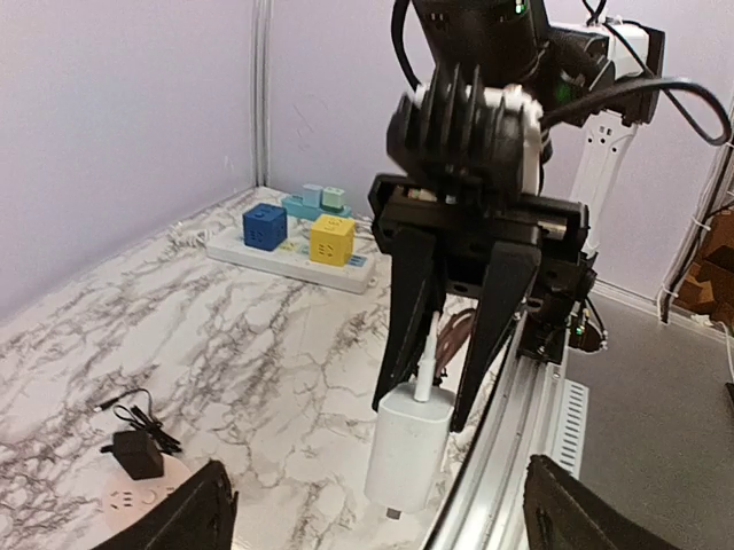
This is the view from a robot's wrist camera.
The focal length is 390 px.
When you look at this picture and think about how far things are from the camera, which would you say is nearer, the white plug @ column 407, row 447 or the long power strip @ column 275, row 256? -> The white plug
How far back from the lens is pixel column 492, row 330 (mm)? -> About 144 millimetres
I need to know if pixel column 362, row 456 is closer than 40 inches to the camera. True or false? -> True
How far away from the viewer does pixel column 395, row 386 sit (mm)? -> About 152 millimetres
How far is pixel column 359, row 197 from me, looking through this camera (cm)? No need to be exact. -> About 90 centimetres
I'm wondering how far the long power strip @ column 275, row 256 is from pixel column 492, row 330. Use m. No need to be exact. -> About 0.54 metres
